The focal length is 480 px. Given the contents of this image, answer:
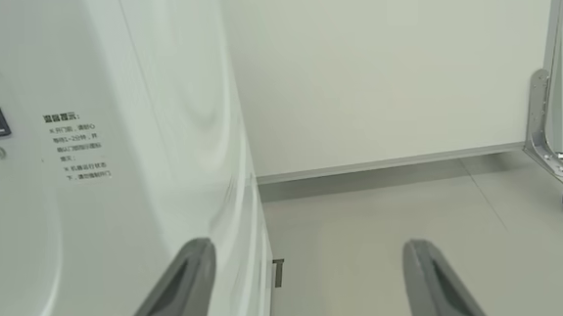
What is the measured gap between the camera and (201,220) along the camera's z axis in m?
0.43

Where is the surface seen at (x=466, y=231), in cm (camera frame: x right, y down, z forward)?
(36.9, 14.6, 95.2)

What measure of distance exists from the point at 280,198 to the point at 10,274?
0.90 metres

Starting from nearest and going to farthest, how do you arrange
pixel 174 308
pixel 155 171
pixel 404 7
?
pixel 174 308
pixel 155 171
pixel 404 7

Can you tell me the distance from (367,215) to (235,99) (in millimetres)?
480

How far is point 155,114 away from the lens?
0.36m

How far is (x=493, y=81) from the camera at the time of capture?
1.07 metres

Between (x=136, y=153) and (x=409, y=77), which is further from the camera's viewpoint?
(x=409, y=77)

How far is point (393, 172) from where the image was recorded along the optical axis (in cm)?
126.2

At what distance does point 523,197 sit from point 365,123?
1.238 feet

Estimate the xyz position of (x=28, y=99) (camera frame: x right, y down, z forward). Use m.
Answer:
(-0.151, -0.034, 0.299)

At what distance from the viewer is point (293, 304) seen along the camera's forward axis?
2.722 feet

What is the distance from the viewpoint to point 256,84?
107.0 centimetres

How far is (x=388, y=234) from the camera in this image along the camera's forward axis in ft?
3.24

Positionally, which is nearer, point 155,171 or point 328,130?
point 155,171

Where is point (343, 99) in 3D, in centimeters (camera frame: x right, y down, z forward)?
(13.0, -12.4, 108.3)

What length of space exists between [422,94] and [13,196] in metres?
0.90

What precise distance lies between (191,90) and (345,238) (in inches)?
23.89

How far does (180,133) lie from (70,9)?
15.3 centimetres

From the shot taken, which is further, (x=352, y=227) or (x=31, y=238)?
(x=352, y=227)

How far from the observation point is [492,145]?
1125 millimetres

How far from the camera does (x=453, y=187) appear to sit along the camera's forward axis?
113.1 centimetres

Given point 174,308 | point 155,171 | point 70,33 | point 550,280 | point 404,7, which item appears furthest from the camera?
point 404,7
